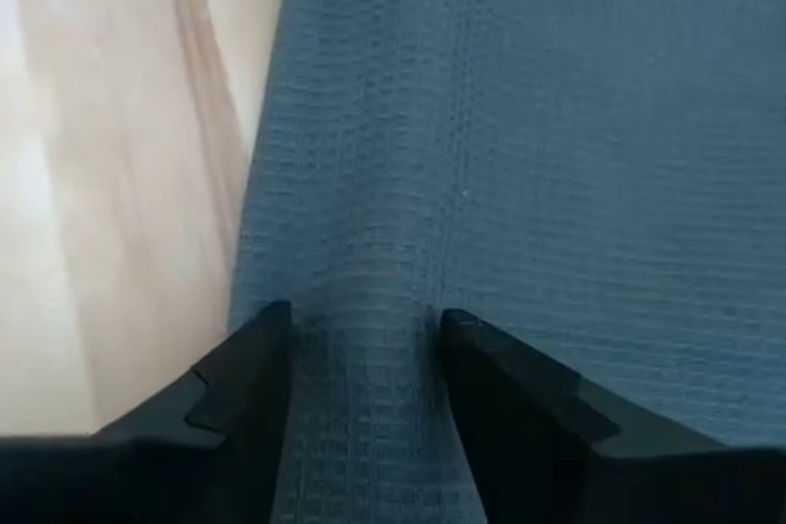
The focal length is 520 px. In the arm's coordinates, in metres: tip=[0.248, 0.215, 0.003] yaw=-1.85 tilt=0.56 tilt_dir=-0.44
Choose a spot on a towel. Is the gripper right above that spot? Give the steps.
Towel: pixel (359, 323)
Spot straight below the gripper: (370, 325)
Error right in the picture ≈ -0.002 m
Error up in the picture ≈ 0.000 m
Picture right, in the arm's axes = (cos(yaw), sin(yaw)) = (cos(-1.85), sin(-1.85)) = (-0.276, -0.961)
Picture up, in the arm's axes = (-sin(yaw), cos(yaw)) = (0.961, -0.276)
Move = error right * picture right + error up * picture up = -0.002 * (-0.276, -0.961) + 0.000 * (0.961, -0.276) = (0.001, 0.002) m
Target = tip + move = (0.248, 0.215) + (0.001, 0.002) = (0.249, 0.217) m
Distance to move = sqrt(0.001^2 + 0.002^2) = 0.002 m
Lined up (within 0.02 m)? 0.002 < 0.02, so yes
